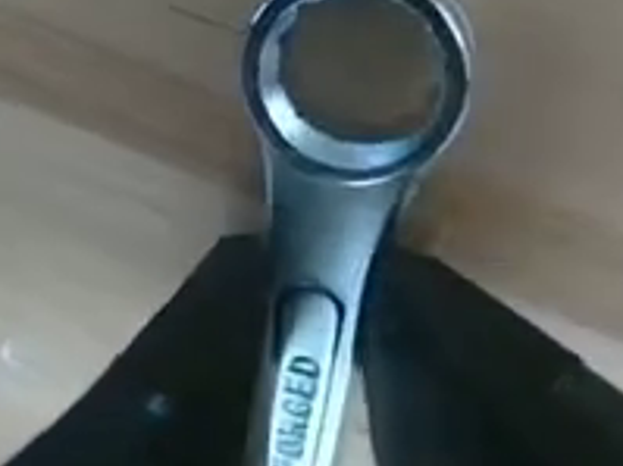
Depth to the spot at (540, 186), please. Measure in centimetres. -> Around 9.1 cm
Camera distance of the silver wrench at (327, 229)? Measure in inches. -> Around 3.7 in
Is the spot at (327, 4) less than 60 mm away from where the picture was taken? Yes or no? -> No
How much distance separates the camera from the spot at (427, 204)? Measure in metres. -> Around 0.094 m
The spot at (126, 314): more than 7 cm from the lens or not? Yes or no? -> Yes
